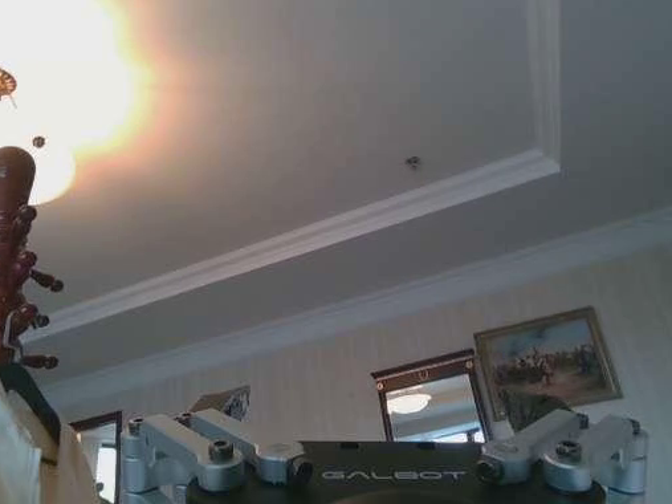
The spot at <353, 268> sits 3.6 m from the camera.
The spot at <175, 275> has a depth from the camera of 3.5 m.
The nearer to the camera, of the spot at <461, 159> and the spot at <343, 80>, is the spot at <343, 80>.
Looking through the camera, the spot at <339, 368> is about 3.9 m away.
